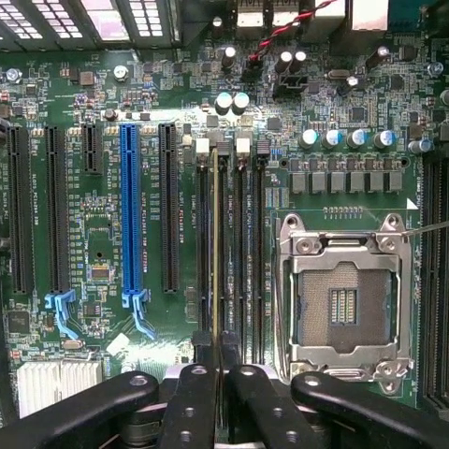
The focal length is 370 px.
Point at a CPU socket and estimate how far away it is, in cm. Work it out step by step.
Position in the image: (342, 282)
Opposite edges: (276, 303), (410, 303)
Size in the image = 410 − 276 = 134 px
Real size ≈ 7.5 cm
Depth = focal length × real size ÷ size in the image = 370 × 7.5 ÷ 134 = 20.7 cm
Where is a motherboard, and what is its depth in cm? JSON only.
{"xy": [181, 192], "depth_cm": 20.2}
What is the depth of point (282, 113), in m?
0.20
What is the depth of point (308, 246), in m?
0.20
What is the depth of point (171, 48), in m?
0.20
